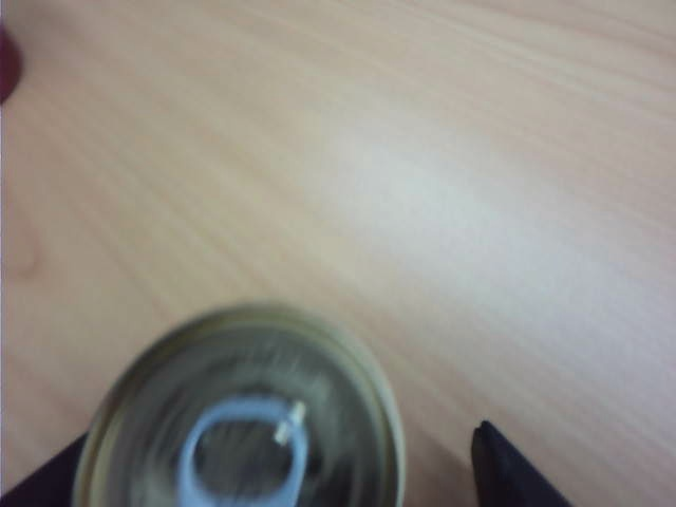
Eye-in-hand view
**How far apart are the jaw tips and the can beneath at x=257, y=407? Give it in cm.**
1.3

